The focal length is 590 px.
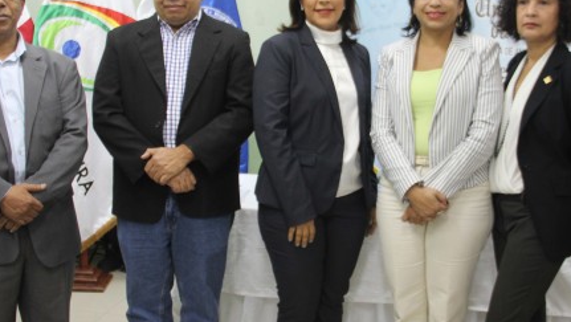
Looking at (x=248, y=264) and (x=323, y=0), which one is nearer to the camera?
(x=323, y=0)

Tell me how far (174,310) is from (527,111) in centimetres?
152

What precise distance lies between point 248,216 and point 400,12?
215cm

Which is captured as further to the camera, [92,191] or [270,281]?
[92,191]

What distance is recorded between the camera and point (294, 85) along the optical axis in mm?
1864

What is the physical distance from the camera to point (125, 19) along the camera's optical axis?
3490 mm

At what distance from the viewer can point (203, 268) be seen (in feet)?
6.55

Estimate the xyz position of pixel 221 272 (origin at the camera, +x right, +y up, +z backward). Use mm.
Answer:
(-215, -380, -2056)

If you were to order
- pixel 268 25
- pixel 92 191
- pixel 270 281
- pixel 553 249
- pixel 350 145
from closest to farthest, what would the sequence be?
pixel 553 249 → pixel 350 145 → pixel 270 281 → pixel 92 191 → pixel 268 25

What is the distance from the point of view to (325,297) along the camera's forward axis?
1996mm

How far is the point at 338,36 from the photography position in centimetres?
195

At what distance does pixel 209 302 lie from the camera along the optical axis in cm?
204

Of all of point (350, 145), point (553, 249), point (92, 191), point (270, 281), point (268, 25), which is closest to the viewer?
point (553, 249)

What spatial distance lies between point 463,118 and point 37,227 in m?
1.31

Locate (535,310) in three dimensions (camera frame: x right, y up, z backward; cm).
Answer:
(74, -44, -170)

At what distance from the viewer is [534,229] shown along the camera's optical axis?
64.5 inches

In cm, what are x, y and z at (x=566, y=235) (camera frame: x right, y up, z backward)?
(78, -21, -160)

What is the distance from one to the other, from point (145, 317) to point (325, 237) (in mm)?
659

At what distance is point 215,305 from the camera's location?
2.05 meters

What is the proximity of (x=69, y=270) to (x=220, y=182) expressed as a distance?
55 cm

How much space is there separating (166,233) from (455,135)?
3.22 feet

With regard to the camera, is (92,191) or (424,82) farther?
(92,191)

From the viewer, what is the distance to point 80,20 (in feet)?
11.1
